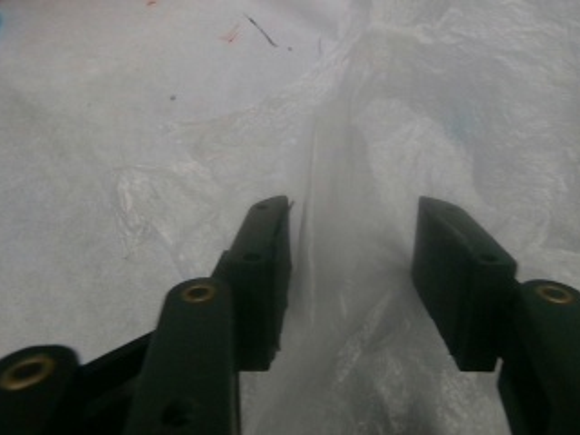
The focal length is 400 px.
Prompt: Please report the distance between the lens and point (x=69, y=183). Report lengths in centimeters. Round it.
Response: 13 centimeters

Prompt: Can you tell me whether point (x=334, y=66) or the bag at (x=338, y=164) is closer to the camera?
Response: the bag at (x=338, y=164)

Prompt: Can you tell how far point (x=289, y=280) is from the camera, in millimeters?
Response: 92 millimeters

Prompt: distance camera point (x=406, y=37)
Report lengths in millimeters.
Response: 146 millimeters

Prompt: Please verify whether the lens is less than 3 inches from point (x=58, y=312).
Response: no

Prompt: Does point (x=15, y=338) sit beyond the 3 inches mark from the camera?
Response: yes

